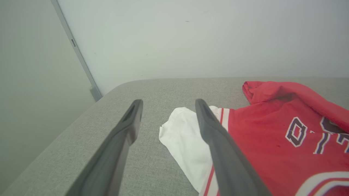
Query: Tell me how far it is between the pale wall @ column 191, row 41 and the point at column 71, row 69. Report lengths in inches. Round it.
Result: roughly 25 inches
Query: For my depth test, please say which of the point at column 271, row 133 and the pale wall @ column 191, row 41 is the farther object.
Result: the pale wall @ column 191, row 41
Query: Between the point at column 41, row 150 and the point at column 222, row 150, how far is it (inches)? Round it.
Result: roughly 32 inches
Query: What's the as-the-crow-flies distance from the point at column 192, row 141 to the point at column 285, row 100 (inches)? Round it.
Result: roughly 7 inches
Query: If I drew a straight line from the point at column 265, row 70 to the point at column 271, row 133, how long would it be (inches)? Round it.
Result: roughly 18 inches
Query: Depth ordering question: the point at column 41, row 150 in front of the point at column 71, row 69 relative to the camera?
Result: yes
